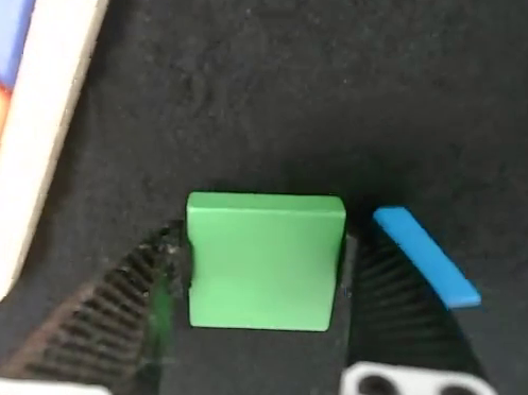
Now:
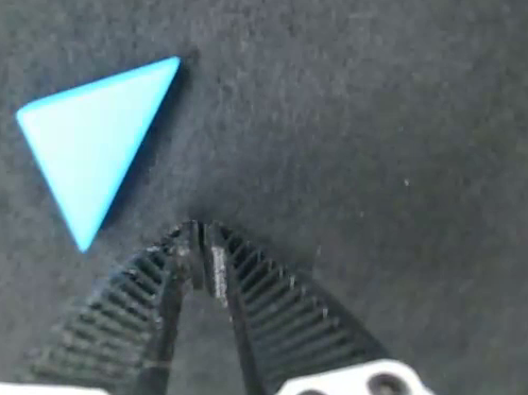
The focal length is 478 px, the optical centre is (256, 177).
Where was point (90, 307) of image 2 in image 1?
on the gripper
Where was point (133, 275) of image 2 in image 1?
on the gripper
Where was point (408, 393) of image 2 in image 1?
on the gripper
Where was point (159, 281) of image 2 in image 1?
on the gripper
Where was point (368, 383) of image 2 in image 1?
on the gripper
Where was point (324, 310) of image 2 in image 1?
on the gripper
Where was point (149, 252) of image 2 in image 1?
on the gripper
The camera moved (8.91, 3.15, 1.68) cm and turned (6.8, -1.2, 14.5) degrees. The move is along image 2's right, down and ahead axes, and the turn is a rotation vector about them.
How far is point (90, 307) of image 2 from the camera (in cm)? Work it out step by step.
Match in image 1: it moves with the camera, so can't triangulate
Depth ≈ 9.7 cm
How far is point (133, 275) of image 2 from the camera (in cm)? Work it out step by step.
Match in image 1: it moves with the camera, so can't triangulate
Depth ≈ 10.6 cm
